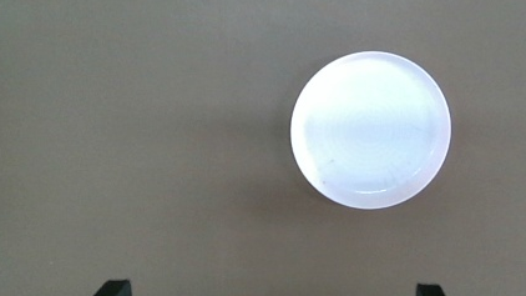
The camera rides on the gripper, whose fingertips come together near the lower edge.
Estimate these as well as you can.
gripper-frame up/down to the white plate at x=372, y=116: 0.016 metres up
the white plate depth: 0.566 metres
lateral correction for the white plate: right
